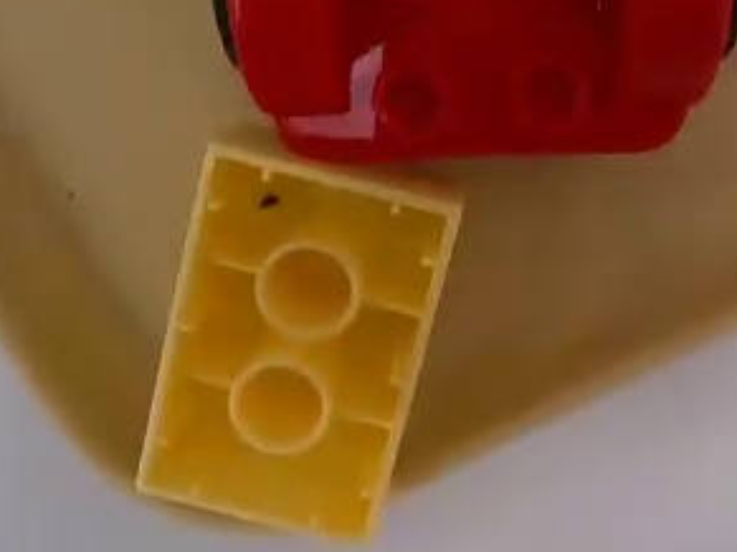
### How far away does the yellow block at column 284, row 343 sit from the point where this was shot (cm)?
Roughly 13.3 centimetres

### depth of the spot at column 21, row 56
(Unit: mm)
Roughly 144 millimetres

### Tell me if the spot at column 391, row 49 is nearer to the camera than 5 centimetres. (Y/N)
N

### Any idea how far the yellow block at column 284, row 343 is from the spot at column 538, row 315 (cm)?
Roughly 3.9 centimetres

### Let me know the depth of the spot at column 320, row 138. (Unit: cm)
Roughly 12.1 centimetres

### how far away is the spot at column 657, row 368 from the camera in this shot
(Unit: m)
Roughly 0.149 metres

